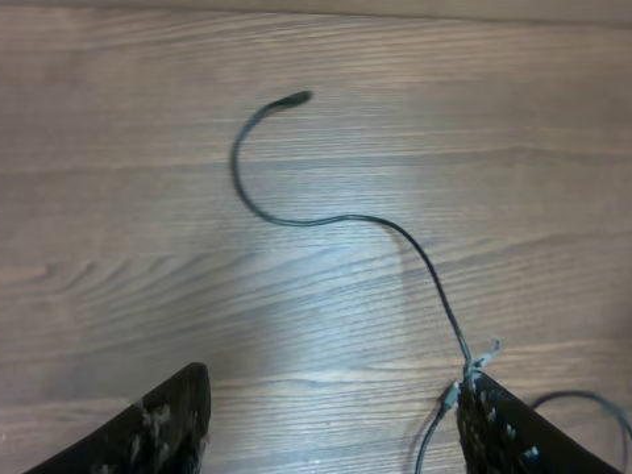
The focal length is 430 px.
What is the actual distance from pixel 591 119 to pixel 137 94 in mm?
508

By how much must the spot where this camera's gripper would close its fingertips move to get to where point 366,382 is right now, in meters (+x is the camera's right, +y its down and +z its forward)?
(0.046, 0.110, 0.326)

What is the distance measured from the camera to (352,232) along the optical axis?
43.9 centimetres

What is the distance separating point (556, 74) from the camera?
1.611ft

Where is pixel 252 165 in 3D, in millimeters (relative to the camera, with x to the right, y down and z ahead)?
(-64, -72, 436)

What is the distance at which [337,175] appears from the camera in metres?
0.444

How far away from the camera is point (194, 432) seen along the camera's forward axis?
0.287 ft

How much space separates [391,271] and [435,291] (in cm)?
5.1

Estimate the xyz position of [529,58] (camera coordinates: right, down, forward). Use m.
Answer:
(0.253, -0.211, 0.489)

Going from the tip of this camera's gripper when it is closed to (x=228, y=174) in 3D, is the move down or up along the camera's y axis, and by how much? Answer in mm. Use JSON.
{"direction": "up", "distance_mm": 96}

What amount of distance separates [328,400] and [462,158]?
29.2 cm

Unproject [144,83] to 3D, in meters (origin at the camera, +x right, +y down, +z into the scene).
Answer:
(-0.170, -0.152, 0.434)

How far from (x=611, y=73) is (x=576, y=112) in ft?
0.254

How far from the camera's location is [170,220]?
420 millimetres

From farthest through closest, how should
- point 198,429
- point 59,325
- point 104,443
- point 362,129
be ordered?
point 362,129 → point 59,325 → point 198,429 → point 104,443

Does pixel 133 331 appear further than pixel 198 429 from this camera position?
Yes

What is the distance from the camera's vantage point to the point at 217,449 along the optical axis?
398 mm

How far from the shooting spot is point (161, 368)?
1.318ft

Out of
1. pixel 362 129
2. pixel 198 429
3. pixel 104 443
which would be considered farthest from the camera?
pixel 362 129

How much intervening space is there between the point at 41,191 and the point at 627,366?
24.94 inches

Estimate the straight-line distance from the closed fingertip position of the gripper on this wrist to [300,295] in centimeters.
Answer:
33.1

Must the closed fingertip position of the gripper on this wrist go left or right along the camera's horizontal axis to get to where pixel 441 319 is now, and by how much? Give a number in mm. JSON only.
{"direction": "right", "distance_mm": 126}

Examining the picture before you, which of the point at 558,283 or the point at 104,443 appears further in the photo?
the point at 558,283

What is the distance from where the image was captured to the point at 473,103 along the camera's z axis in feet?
1.552

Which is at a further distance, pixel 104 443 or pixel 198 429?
pixel 198 429

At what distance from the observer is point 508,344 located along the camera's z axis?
0.443 metres

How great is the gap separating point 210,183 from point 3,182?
0.185m
